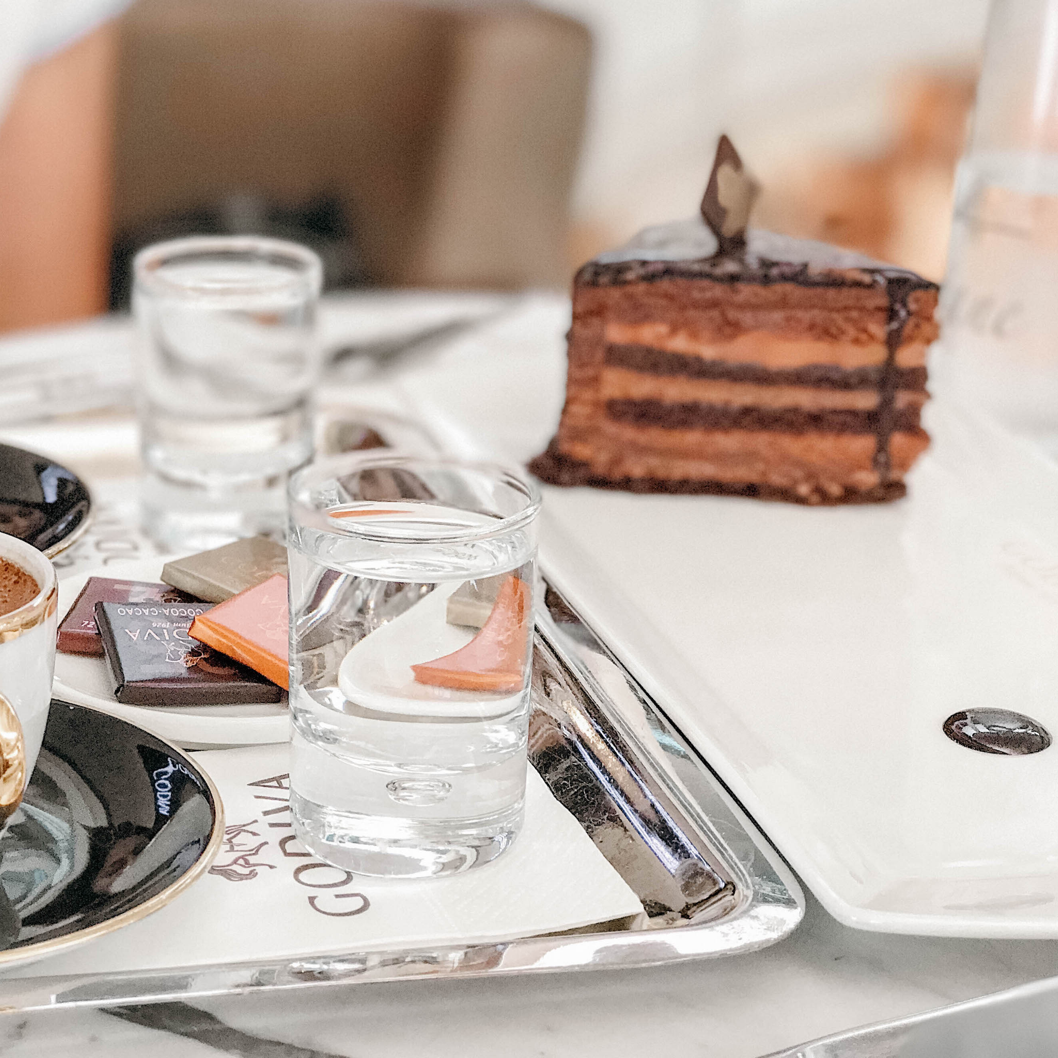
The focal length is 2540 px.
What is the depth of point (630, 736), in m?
0.527
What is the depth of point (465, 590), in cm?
46.9
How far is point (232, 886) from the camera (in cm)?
46.7
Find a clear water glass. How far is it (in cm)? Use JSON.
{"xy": [410, 661], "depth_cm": 47.4}
